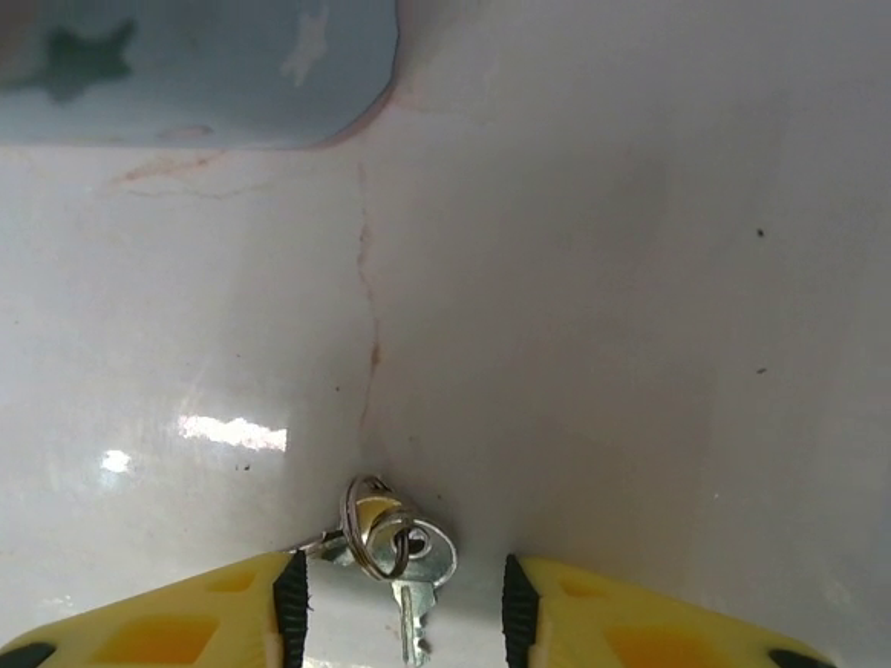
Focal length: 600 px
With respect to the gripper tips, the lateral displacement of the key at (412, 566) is 0.1 cm to the right.
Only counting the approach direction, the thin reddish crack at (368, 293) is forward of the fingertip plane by 1.1 cm.
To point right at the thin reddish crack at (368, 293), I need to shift 0.6 cm to the left and 4.4 cm up.
